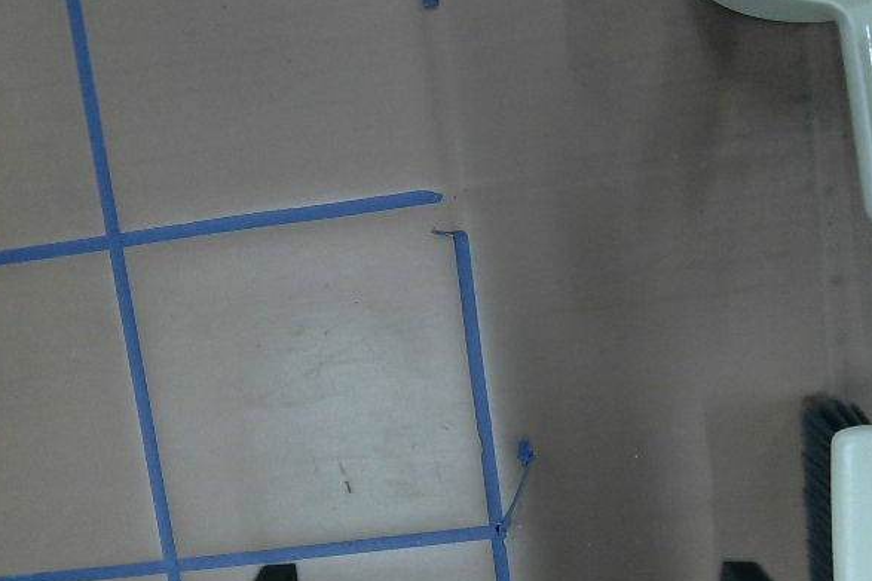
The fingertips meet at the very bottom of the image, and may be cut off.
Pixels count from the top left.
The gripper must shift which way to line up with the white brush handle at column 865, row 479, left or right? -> right
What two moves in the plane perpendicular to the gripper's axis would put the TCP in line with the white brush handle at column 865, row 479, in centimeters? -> 23.1 cm right; 6.2 cm down
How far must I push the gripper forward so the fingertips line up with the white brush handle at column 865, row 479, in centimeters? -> 25.5 cm
